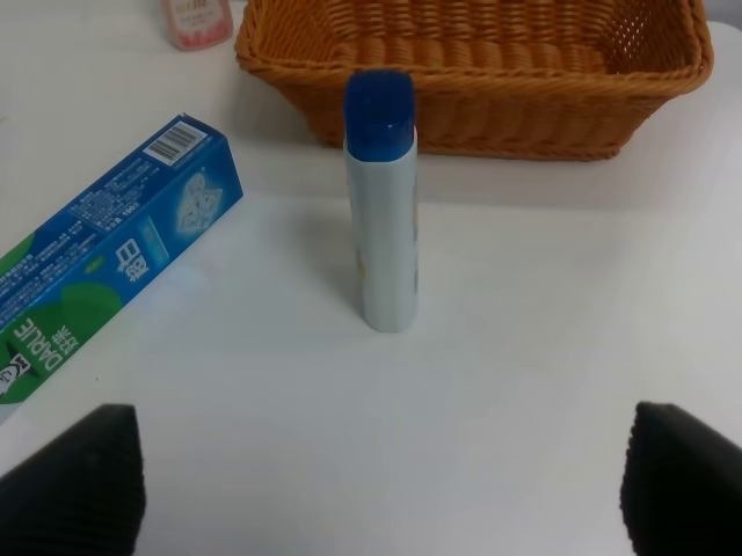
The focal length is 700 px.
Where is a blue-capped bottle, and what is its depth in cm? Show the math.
Location: (383, 209)
Endpoints: (351, 202), (417, 200)
Size in the image = √((417 - 351)² + (202 - 200)²) = 66 px
True size ≈ 3.2 cm
Depth = focal length · true size / size in the image = 700 · 3.2 / 66 = 33.9 cm
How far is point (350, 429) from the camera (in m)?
0.373
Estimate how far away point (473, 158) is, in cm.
50.4
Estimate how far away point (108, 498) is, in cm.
10.6
